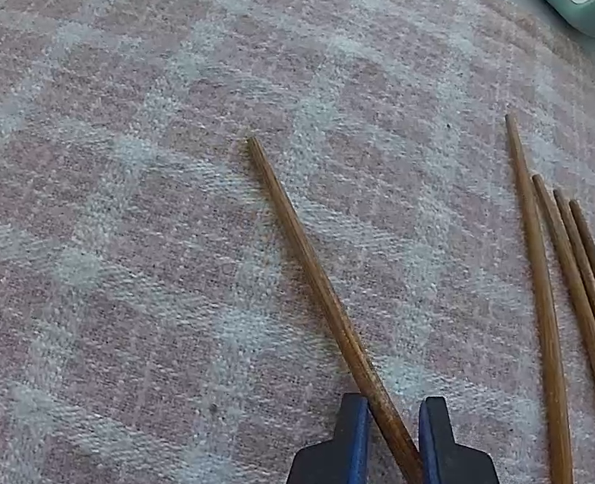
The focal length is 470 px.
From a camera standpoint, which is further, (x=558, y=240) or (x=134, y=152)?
(x=558, y=240)

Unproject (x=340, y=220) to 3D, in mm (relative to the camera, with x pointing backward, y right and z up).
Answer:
(-144, 13, 7)

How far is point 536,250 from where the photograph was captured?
15.7cm

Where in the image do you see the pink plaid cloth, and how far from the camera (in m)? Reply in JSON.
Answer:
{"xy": [46, 153], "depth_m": 0.128}

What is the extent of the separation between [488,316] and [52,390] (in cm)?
13.5

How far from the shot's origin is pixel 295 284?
5.23 inches

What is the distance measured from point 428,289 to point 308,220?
0.144 feet

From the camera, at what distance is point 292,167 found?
0.147 metres

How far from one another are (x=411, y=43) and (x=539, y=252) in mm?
103

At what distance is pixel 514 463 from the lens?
12.7cm

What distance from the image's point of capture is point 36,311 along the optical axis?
0.368 feet

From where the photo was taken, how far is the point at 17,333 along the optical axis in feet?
0.356

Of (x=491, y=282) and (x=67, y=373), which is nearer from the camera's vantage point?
(x=67, y=373)

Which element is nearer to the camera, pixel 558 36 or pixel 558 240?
pixel 558 240

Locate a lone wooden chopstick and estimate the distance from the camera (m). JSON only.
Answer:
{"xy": [311, 275], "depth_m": 0.133}

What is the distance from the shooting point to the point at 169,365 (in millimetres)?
116

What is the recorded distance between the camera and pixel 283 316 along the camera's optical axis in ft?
0.422

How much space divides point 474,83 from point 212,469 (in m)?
0.180

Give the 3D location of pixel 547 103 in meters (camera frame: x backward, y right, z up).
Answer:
(-0.198, 0.118, 0.071)
